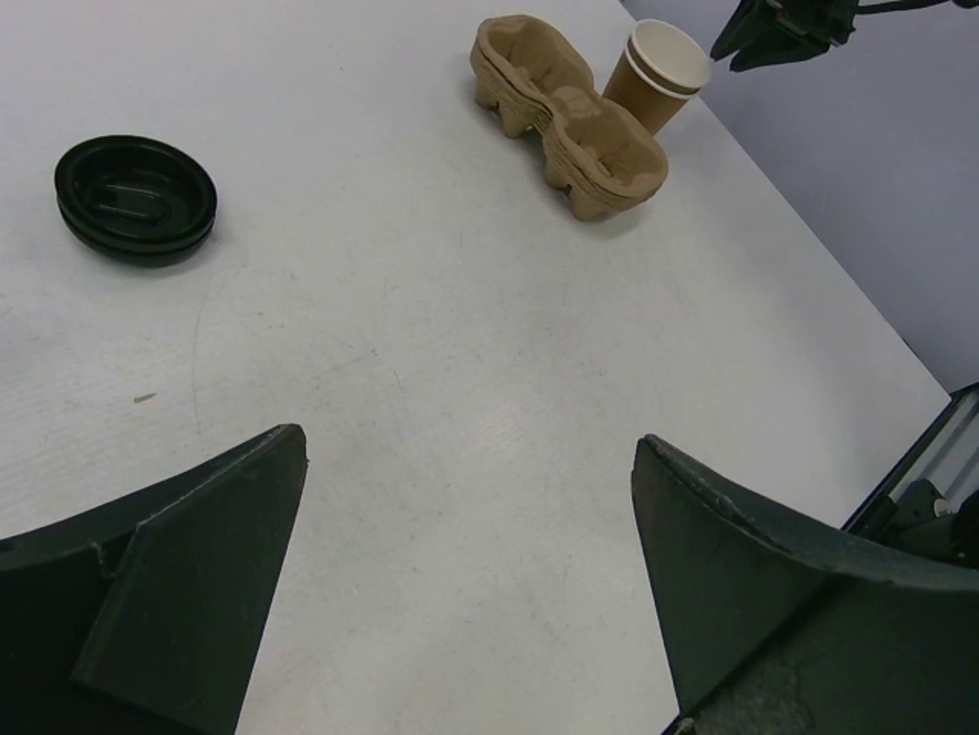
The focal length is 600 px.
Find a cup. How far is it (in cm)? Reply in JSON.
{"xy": [661, 72], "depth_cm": 53.8}
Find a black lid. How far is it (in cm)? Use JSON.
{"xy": [138, 199], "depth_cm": 39.1}
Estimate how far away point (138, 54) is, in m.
0.462
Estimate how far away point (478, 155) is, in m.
0.554
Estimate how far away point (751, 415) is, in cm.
53.8
